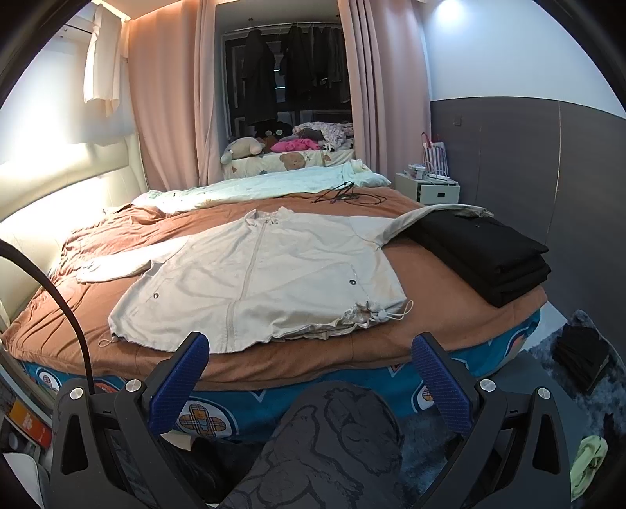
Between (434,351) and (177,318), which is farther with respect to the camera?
(177,318)

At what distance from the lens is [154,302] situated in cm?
29.0

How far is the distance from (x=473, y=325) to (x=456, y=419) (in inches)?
10.54

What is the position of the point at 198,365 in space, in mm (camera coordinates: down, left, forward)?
(43, 48, 90)

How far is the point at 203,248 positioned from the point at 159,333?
21.9 cm

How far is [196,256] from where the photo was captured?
401 millimetres

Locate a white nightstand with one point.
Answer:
(429, 190)

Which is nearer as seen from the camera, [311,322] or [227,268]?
[311,322]

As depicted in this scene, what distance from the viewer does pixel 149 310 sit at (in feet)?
0.904

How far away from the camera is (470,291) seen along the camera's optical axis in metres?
0.299

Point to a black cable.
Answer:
[344, 196]

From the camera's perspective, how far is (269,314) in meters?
0.263

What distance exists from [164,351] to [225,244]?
0.818ft

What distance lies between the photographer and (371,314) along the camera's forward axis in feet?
0.825

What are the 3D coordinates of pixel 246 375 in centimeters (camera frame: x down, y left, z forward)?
(11.9, 7.1, 23.7)

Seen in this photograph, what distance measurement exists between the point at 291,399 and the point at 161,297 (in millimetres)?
225

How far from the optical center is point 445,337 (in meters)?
0.265

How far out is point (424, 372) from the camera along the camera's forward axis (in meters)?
0.090

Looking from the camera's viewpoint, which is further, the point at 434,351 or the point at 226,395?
the point at 226,395
